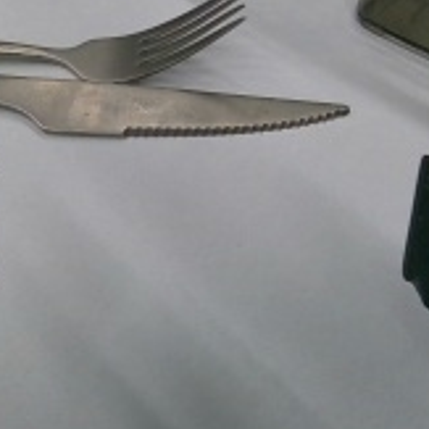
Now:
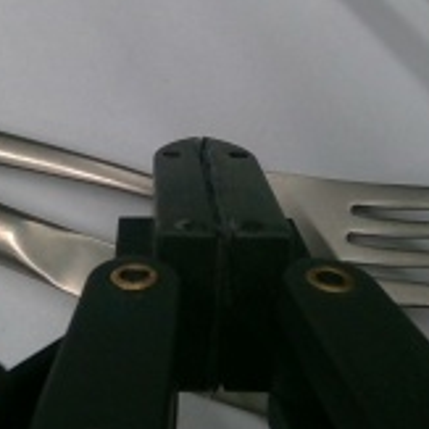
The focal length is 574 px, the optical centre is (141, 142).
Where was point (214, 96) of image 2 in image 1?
[62, 13]
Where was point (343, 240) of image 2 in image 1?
[138, 53]
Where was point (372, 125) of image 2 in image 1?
[151, 12]
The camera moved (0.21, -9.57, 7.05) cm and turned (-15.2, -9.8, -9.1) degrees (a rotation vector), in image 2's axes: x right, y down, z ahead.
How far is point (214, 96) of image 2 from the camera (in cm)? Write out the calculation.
In image 1: (62, 13)
Lens distortion: small
Corrected for the turn = (62, 13) rotated by (15.2, 9.8, 9.1) degrees = (194, -164)
Disparity in y = -164 − 96 = -260 px
Pixels from centre = -164 − 142 = -306 px
Depth = (focal length × move down − pixels from centre × move ahead) ÷ disparity = (574 × (-9.57) − (-306) × 7.05) ÷ (-260) = (-5493.18 − (-2157.3)) ÷ (-260) = -3335.88 ÷ (-260) = 12.8 cm
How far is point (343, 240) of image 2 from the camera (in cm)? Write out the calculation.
In image 1: (138, 53)
Lens distortion: small
Corrected for the turn = (138, 53) rotated by (15.2, 9.8, 9.1) degrees = (270, -107)
Disparity in y = -107 − 240 = -347 px
Pixels from centre = -107 − 142 = -249 px
Depth = (focal length × move down − pixels from centre × move ahead) ÷ disparity = (574 × (-9.57) − (-249) × 7.05) ÷ (-347) = (-5493.18 − (-1755.45)) ÷ (-347) = -3737.73 ÷ (-347) = 10.8 cm
